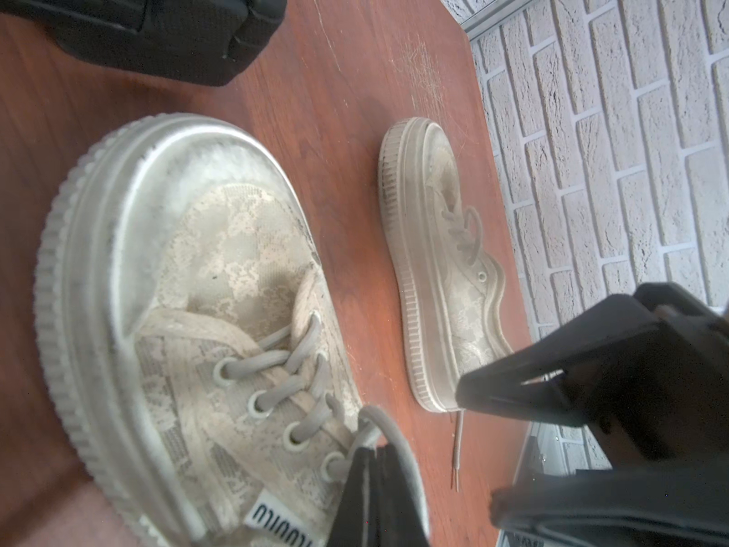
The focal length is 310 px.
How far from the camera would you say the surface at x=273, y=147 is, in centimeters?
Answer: Close to 19.2 cm.
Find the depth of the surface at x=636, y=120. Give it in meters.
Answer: That's 0.524 m.
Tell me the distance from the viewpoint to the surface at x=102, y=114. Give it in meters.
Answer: Depth: 0.130 m.
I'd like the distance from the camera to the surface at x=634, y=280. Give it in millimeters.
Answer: That's 560 mm.
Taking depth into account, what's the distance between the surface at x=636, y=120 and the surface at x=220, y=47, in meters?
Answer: It comes to 0.684 m.
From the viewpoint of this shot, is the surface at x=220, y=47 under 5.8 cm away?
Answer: No
